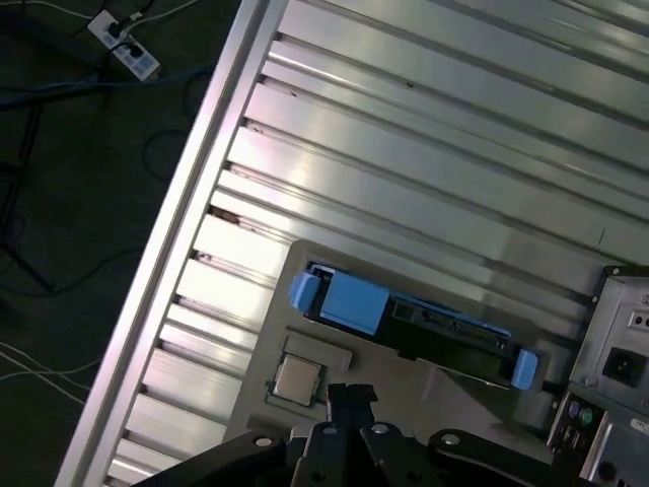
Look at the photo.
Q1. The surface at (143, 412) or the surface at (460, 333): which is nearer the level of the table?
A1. It's the surface at (143, 412).

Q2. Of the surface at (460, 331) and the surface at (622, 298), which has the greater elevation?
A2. The surface at (460, 331) is higher.

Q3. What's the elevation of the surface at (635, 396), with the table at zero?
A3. It's 0.057 meters up.

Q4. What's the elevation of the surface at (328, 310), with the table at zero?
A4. It's 0.160 meters up.

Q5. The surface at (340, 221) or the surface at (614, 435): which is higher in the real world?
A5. The surface at (614, 435) is higher.

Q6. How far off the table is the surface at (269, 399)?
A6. It's 0.017 meters up.

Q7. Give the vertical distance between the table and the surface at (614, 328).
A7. It's 0.021 meters up.

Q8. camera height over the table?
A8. The camera is at 0.338 meters.

